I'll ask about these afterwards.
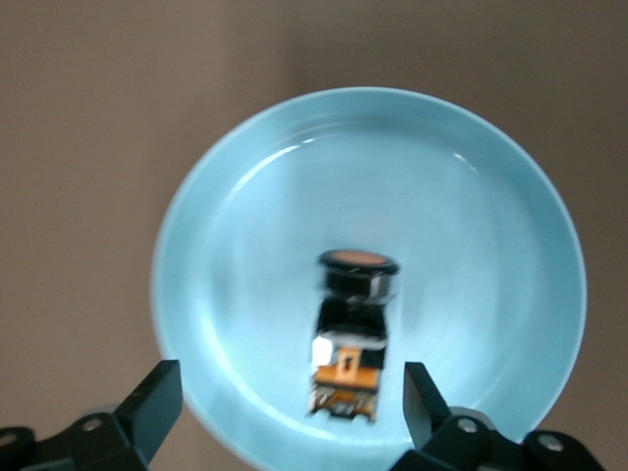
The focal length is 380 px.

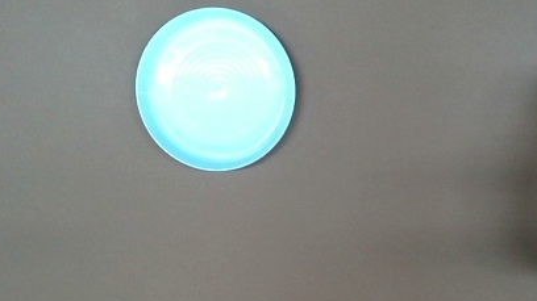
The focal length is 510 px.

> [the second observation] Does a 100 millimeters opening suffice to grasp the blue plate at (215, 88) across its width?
No.
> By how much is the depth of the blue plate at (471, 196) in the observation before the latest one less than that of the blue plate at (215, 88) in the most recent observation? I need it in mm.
430 millimeters.
